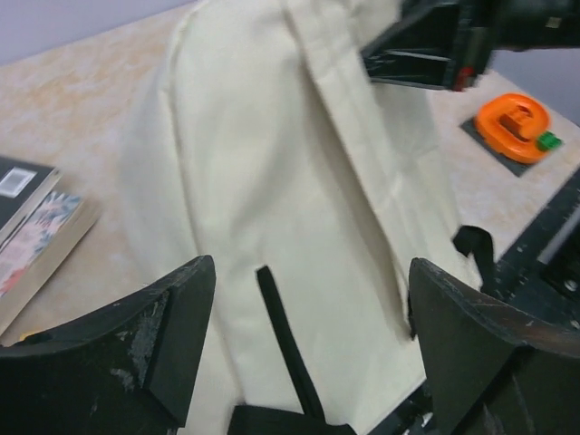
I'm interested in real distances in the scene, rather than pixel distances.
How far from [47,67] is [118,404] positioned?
27.31 inches

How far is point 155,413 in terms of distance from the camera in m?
0.096

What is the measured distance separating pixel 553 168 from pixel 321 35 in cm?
54.0

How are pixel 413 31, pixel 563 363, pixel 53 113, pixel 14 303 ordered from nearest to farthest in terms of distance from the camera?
pixel 563 363
pixel 413 31
pixel 14 303
pixel 53 113

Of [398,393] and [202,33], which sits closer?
[202,33]

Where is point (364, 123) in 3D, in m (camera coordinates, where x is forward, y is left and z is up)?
(0.295, -0.057, 0.071)

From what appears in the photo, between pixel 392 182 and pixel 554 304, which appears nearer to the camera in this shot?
pixel 392 182

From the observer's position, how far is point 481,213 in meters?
0.551

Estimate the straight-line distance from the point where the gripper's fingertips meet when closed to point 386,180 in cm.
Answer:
18.5

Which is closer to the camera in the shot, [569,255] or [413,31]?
[413,31]

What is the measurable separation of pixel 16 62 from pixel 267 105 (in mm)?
561

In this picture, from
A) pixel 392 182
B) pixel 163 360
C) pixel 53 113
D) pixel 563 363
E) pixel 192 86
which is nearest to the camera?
pixel 563 363

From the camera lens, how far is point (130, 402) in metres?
0.084

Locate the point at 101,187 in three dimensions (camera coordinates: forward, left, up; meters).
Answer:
(0.514, 0.241, 0.039)

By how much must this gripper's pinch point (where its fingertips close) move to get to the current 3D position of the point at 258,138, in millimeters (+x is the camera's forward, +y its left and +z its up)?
(119, 28, 73)

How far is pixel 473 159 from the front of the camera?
0.605 metres

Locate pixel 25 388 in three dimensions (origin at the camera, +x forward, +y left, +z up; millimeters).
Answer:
(54, 36, -23)

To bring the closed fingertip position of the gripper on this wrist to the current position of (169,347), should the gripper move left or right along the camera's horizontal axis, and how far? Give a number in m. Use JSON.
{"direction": "left", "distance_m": 0.039}

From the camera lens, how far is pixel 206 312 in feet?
0.456

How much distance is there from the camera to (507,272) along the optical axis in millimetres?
506

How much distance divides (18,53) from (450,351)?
2.463 feet

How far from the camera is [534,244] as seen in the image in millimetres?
534

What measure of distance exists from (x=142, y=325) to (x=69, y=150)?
1.751 ft

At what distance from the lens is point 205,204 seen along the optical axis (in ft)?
0.822

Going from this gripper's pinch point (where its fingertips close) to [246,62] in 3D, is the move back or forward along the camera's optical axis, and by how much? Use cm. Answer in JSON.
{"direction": "forward", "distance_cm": 10.9}

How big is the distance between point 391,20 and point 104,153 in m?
0.417

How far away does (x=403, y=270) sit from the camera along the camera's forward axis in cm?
34.2
